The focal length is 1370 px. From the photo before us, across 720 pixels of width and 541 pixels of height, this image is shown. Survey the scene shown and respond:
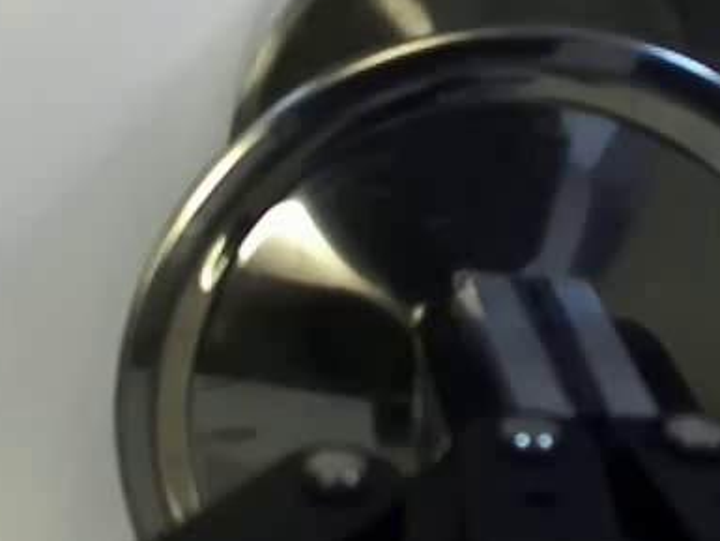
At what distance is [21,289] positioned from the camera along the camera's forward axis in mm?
268

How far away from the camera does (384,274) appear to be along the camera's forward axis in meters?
0.190

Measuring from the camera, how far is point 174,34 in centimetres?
25.7

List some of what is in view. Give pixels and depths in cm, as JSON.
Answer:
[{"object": "silvery lid", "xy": [290, 296], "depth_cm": 19.0}]

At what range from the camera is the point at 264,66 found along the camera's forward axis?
9.75 inches

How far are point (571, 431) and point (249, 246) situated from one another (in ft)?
0.224

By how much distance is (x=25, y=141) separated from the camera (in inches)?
10.23

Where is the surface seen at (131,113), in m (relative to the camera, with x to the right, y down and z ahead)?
(-0.044, -0.030, 0.260)

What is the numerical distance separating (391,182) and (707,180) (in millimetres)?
43

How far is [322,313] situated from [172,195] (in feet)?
0.274

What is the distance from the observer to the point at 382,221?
0.189 meters

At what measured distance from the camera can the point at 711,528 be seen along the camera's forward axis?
4.63 inches

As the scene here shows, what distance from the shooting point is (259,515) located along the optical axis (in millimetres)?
115

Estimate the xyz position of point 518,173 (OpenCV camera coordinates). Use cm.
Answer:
(2.1, -1.3, 18.8)

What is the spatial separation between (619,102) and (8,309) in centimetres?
13.7
